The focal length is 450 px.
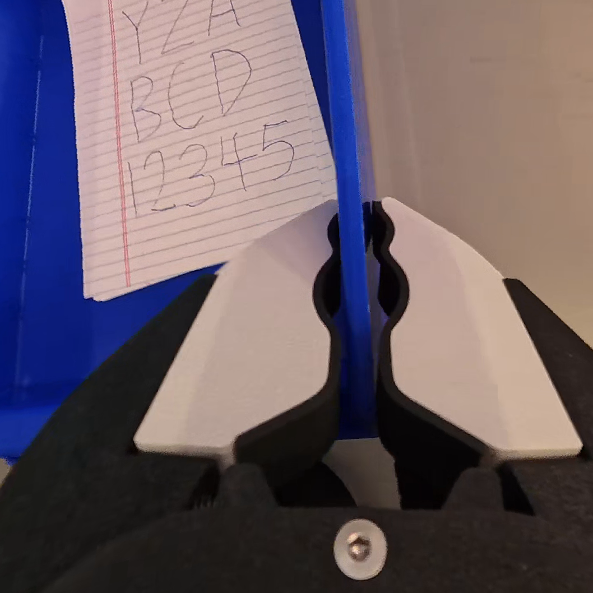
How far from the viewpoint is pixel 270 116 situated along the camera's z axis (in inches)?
8.22

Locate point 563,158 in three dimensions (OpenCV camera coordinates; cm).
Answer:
(10.7, -5.6, 16.0)

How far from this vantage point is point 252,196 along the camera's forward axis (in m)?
0.21

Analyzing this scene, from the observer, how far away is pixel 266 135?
0.21m

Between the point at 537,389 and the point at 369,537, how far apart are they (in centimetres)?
3.6

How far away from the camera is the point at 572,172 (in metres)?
0.16

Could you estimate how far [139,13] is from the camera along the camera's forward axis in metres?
0.24

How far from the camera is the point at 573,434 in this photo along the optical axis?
6.4 cm

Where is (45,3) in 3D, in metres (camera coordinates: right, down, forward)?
(-0.143, -0.173, 0.263)

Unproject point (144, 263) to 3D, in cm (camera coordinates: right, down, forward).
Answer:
(-6.9, -1.9, 22.7)

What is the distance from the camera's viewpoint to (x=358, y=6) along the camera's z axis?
19.7 centimetres

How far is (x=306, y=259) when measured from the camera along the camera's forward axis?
0.10m

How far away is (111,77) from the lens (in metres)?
0.24
